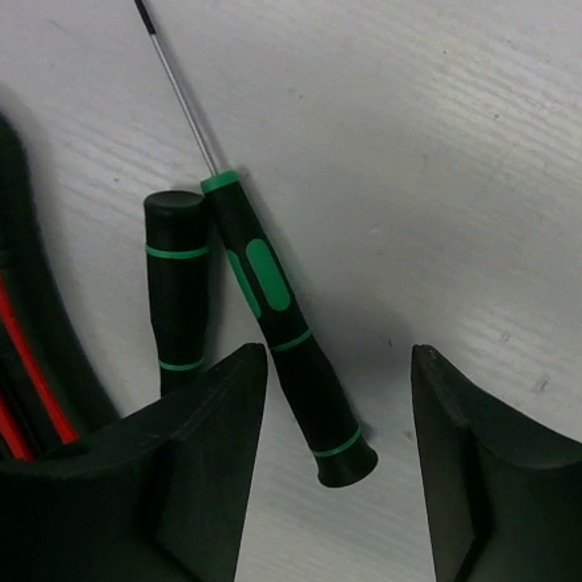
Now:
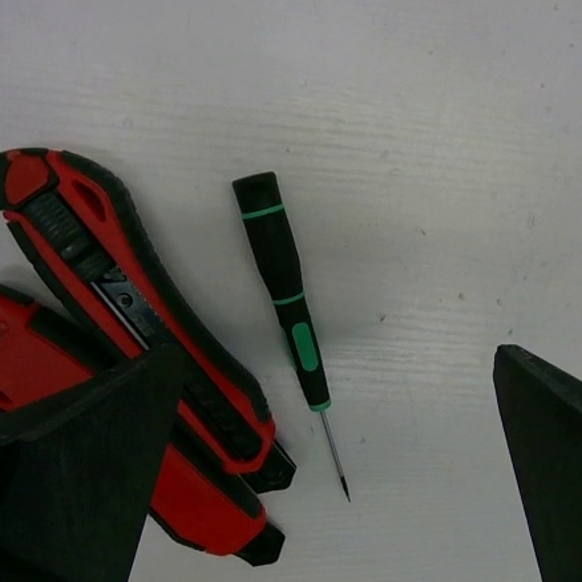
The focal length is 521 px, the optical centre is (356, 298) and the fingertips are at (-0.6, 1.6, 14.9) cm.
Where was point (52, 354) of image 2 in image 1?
out of view
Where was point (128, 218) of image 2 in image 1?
out of view
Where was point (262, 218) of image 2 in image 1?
[160, 261]
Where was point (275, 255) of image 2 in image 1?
[168, 313]
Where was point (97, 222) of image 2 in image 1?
out of view
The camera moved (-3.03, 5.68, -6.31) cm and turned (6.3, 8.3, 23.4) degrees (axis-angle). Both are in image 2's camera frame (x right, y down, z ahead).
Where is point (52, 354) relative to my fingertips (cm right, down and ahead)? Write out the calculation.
Same point in image 1: out of view, so can't triangulate
Estimated depth ≈ 17.7 cm
Right of the camera ≈ -10.5 cm
Down from the camera ≈ 1.9 cm
From the fingertips = (right, down, depth) - fingertips = (-10.5, 1.9, 17.7) - (-0.6, 1.6, 14.9) = (-9.9, 0.3, 2.8) cm
Between the fingers? no
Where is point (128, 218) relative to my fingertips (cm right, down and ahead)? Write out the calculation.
Same point in image 1: out of view, so can't triangulate
Estimated depth ≈ 18.0 cm
Right of the camera = (x - centre x) · depth / focal length = (128 - 356) · 18.0 / 521 = -7.9 cm
Down from the camera = (y - centre y) · depth / focal length = (218 - 298) · 18.0 / 521 = -2.8 cm
From the fingertips = (right, down, depth) - fingertips = (-7.9, -2.8, 18.0) - (-0.6, 1.6, 14.9) = (-7.3, -4.4, 3.1) cm
Between the fingers? no
